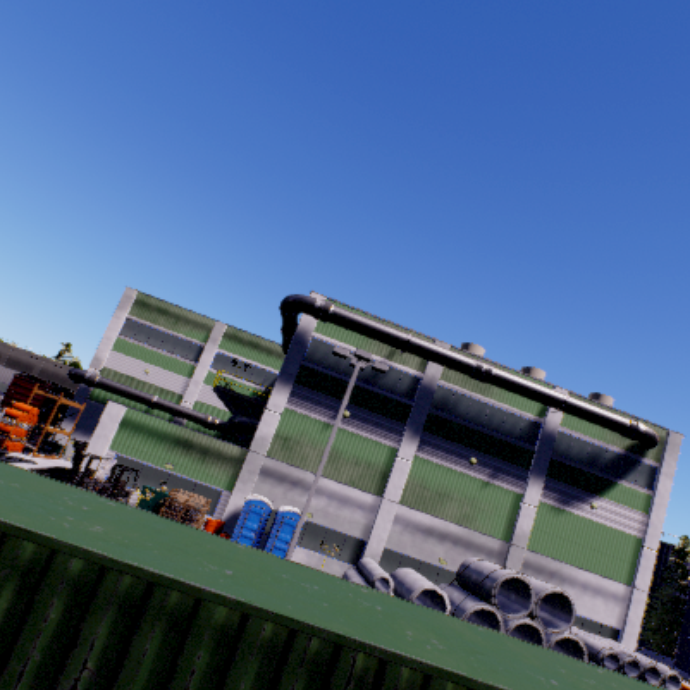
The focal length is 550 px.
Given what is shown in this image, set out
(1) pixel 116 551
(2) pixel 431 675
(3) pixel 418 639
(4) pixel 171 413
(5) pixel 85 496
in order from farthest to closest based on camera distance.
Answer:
(4) pixel 171 413 → (5) pixel 85 496 → (3) pixel 418 639 → (1) pixel 116 551 → (2) pixel 431 675

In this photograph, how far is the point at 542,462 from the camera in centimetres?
3207

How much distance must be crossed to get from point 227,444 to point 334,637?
29.1 metres

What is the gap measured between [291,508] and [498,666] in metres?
26.2

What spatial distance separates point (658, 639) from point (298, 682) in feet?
224

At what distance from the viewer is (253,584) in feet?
10.7

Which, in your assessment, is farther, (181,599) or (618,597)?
(618,597)

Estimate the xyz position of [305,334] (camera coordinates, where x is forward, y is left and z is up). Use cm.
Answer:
(3257, 224, 42)

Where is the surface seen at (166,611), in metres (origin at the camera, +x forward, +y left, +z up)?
(2.69, 0.89, -1.34)

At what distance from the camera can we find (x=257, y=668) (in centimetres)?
267

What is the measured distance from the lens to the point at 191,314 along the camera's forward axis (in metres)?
48.8

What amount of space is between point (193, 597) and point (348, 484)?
29.0m

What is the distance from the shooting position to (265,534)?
98.0 feet

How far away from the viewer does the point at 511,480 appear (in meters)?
31.8

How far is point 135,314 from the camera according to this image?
48.3 m

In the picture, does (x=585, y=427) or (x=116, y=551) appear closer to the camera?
(x=116, y=551)

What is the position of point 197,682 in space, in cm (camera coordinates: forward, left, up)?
(263, 73, -168)

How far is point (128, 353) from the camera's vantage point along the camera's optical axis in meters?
47.4

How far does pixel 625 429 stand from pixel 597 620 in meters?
11.3

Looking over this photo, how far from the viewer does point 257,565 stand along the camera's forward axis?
13.0ft

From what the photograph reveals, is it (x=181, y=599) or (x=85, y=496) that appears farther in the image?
(x=85, y=496)

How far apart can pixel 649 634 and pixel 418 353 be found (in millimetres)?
48301

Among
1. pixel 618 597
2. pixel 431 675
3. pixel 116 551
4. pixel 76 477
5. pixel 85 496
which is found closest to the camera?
pixel 431 675
